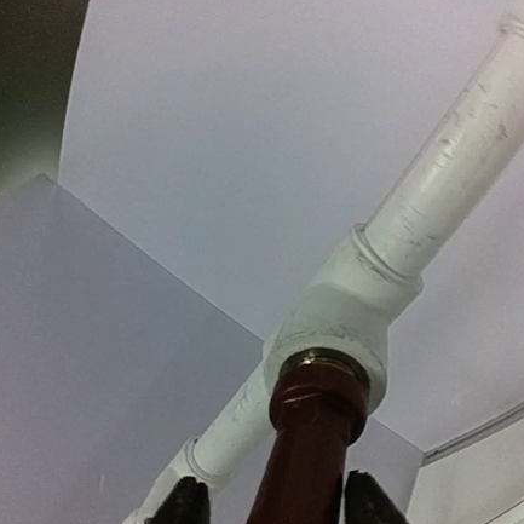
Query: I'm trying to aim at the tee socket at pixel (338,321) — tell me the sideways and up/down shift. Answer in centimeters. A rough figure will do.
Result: Jog 2 centimeters to the right and 2 centimeters up.
